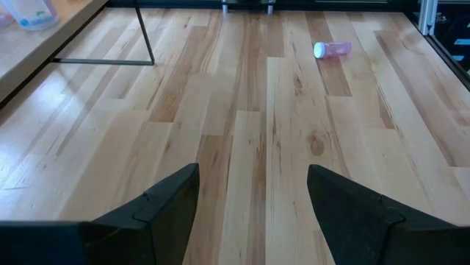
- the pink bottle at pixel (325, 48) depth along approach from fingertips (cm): 34.8
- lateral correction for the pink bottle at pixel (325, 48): right
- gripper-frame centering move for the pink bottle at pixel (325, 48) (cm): right 14.6, then up 5.4
